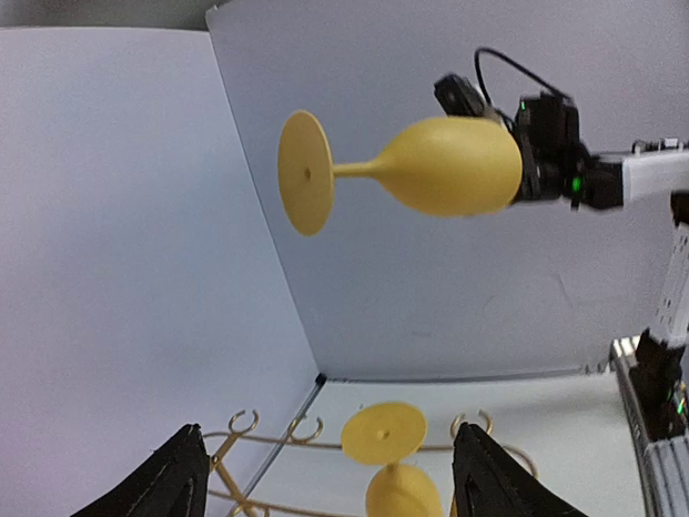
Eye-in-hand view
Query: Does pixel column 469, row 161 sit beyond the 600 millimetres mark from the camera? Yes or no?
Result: No
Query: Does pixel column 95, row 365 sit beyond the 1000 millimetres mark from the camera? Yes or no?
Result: No
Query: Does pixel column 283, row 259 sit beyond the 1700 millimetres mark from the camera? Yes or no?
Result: No
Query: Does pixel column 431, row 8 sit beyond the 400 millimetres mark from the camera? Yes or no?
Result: Yes
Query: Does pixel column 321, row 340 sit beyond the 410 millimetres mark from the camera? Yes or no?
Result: Yes
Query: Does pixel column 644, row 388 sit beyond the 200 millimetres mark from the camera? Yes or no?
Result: Yes
